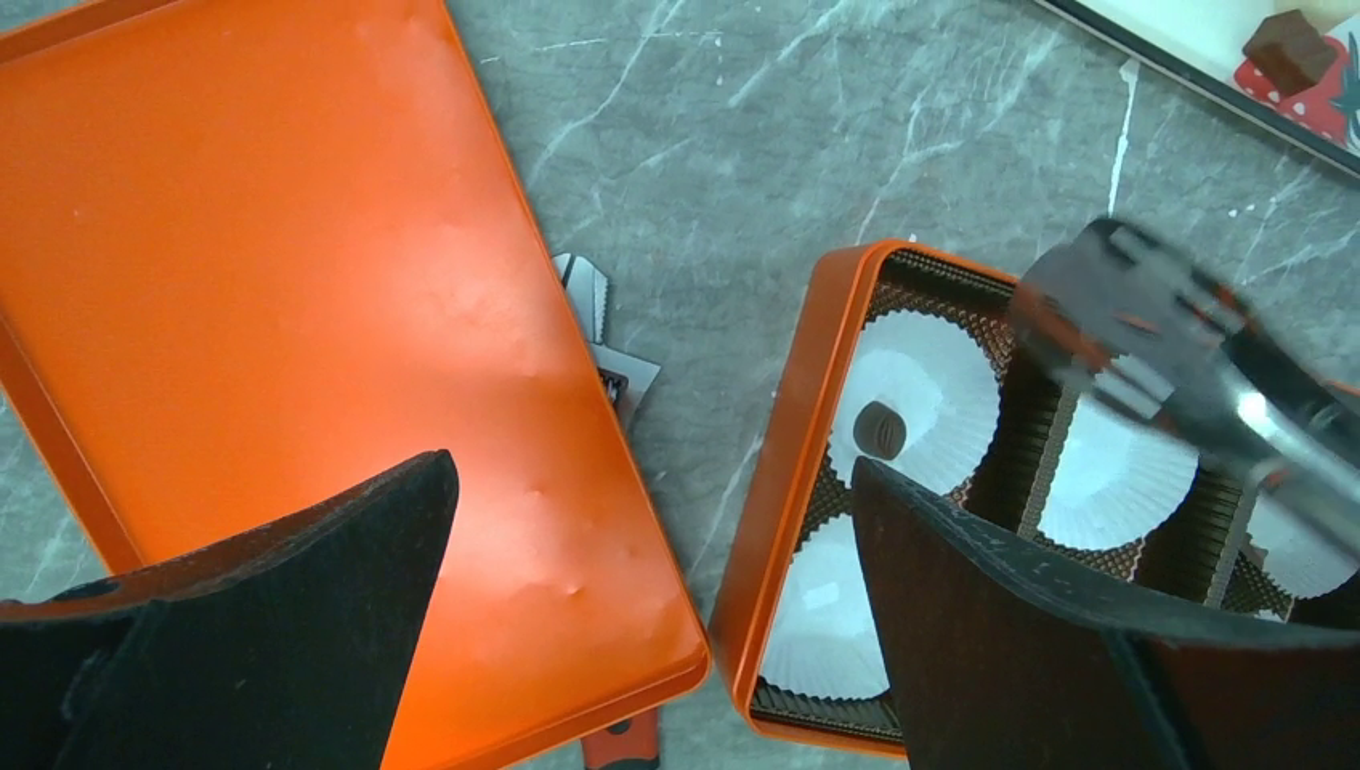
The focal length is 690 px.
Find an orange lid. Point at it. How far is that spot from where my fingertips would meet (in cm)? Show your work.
Where the fingertips would meet: at (649, 471), depth ≈ 14.9 cm
Orange lid: at (289, 321), depth ≈ 27.2 cm
Forward = object depth - fingertip depth = 27.2 - 14.9 = 12.3 cm
Right of the fingertips ≈ -14.7 cm
Down from the fingertips ≈ -4.4 cm
Straight-line distance = √(forward² + right² + down²) = √(12.3² + (-14.7)² + (-4.4)²) = 19.7 cm
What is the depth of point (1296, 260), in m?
0.354
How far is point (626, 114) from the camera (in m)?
0.290
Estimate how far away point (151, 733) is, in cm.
6.5
